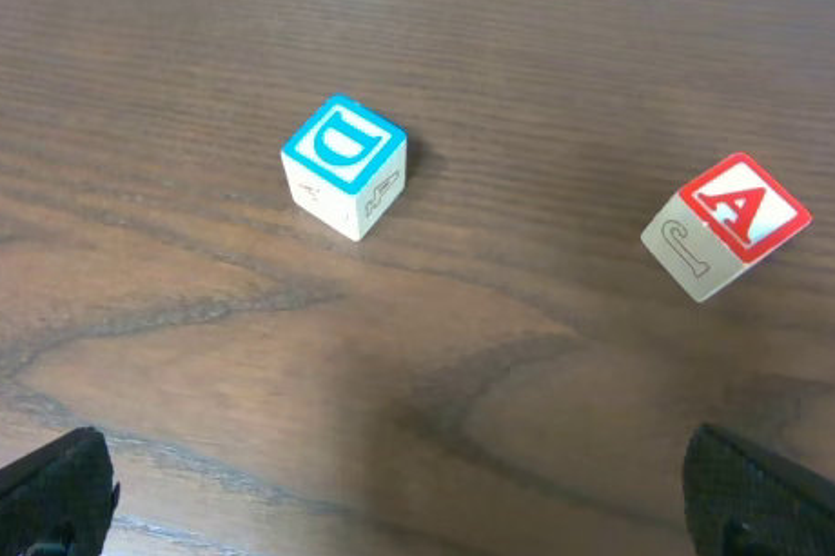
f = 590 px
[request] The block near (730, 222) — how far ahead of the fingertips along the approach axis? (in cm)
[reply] Along the tool axis, the block near (730, 222) sits beyond the tool tip by 8.9 cm.
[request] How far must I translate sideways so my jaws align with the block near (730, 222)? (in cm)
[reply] In the left-right direction, the block near (730, 222) is displaced from the claw by 10.0 cm to the right.
